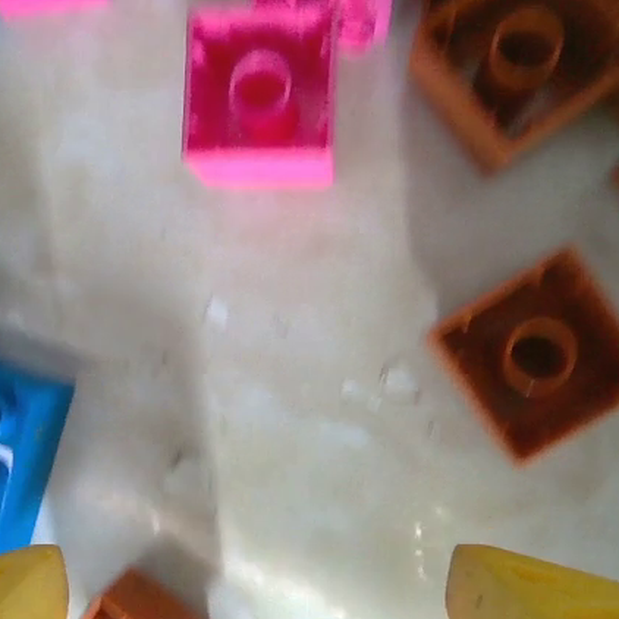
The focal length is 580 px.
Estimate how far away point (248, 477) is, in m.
0.143
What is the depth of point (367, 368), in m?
0.138
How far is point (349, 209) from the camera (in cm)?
13.9
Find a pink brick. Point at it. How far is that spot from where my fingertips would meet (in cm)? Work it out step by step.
Where the fingertips would meet: at (257, 574), depth ≈ 9.3 cm
Pink brick: at (258, 65), depth ≈ 12.1 cm
Ahead = object depth - fingertip depth = 12.1 - 9.3 = 2.8 cm
Right of the fingertips ≈ 0.0 cm
Down from the fingertips ≈ -9.7 cm
Total distance = √(ahead² + right² + down²) = √(2.8² + 0.0² + (-9.7)²) = 10.1 cm
